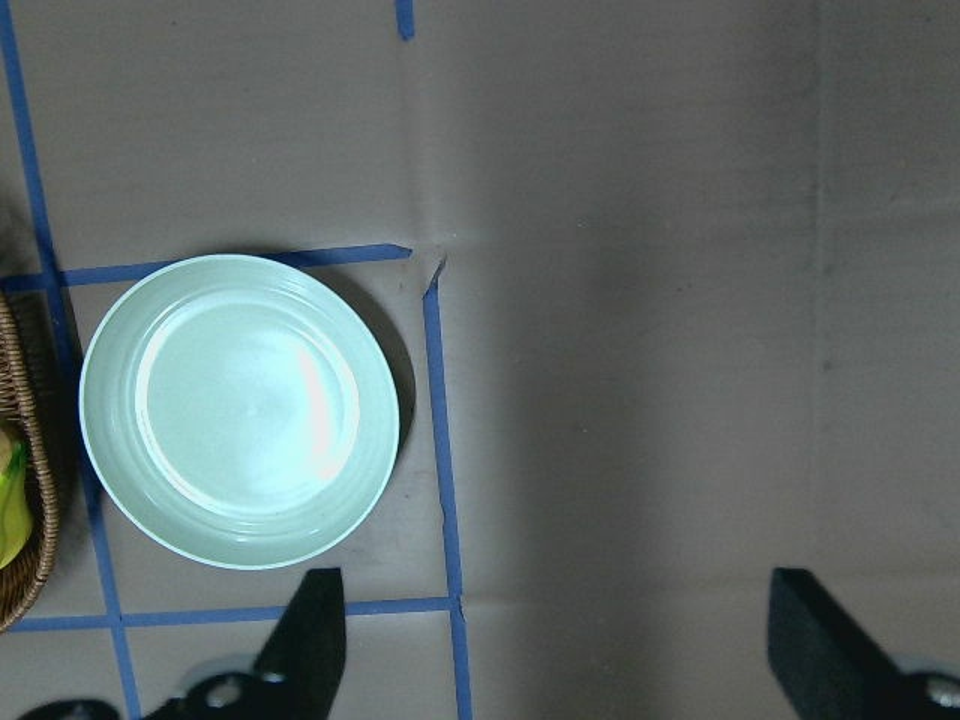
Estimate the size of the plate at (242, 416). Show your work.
True size ≈ 19.4 cm
Edges: (80, 411), (398, 411)
Size in pixels = 398 - 80 = 318 px
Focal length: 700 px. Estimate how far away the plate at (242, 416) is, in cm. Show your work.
Distance from the camera = focal length * true size / size in pixels = 700 * 19.4 / 318 = 42.7 cm
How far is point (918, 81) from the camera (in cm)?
40.7
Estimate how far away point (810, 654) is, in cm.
12.7
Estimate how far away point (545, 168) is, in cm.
41.8
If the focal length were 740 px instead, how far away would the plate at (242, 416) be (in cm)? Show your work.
Distance from the camera = focal length * true size / size in pixels = 740 * 19.4 / 318 = 45.1 cm
